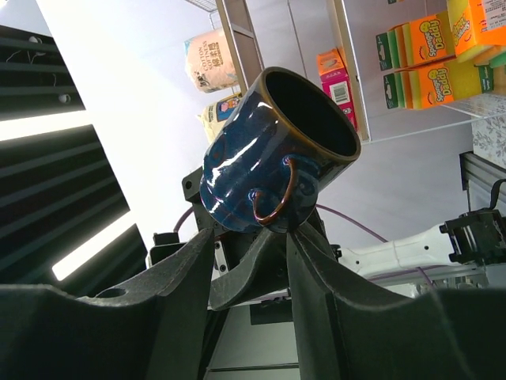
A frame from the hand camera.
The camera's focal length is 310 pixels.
Lengthwise, the mug comes in at around 3.7 inches.
